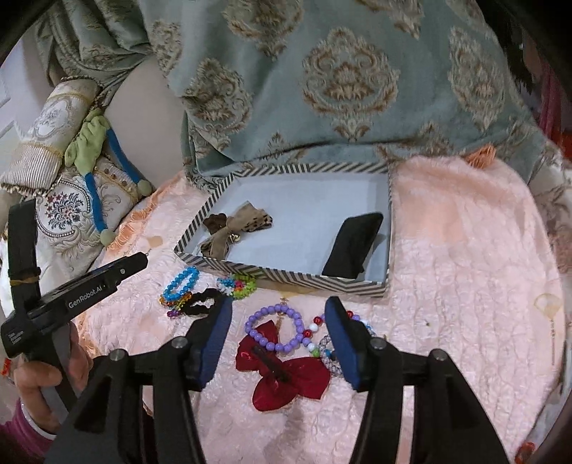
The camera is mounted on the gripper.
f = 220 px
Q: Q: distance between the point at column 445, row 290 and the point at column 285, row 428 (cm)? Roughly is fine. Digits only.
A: 22
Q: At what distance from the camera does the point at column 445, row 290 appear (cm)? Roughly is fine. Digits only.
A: 19
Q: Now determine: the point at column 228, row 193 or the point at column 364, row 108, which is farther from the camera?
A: point at column 228, row 193
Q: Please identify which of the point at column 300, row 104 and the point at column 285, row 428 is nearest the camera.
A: point at column 285, row 428
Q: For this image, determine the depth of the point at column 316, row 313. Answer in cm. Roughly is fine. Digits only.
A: 24
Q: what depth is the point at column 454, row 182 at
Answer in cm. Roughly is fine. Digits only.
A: 27
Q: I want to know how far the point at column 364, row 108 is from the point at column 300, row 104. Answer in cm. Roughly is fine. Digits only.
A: 13
